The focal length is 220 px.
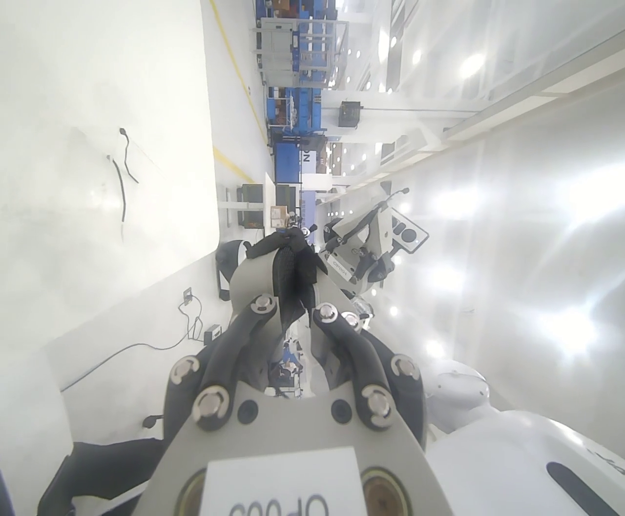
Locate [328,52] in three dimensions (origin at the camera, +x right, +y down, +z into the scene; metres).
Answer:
(0.577, -4.173, 4.452)

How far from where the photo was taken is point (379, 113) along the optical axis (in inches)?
189.64

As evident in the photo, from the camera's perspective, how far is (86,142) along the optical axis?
223 mm

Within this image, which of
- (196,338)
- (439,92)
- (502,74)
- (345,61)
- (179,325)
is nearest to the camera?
(179,325)

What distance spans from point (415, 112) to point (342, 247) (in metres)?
5.925

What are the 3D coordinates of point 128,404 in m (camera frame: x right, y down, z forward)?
(-0.916, 0.790, 1.160)

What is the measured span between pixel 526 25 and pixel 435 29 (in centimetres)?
161.8

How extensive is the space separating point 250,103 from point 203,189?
4267mm

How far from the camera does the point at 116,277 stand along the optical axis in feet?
0.859

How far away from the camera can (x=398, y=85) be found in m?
5.070

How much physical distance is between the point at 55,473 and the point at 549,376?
5.071 meters

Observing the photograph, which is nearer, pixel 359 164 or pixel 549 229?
pixel 549 229

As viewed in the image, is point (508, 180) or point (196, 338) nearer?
point (196, 338)

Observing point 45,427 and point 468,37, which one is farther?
point 468,37

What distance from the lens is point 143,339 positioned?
127.0 centimetres

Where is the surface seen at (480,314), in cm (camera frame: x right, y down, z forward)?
(327.0, 106.2, 395.4)

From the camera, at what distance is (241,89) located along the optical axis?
3.315 metres

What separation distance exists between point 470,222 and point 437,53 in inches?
137.34

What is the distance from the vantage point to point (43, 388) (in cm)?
46.2

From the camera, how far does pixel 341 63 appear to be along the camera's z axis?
199.85 inches

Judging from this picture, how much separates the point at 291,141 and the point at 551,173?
197.51 inches

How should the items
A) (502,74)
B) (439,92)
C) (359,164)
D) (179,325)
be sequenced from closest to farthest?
(179,325) → (502,74) → (439,92) → (359,164)

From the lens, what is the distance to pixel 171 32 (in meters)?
0.371
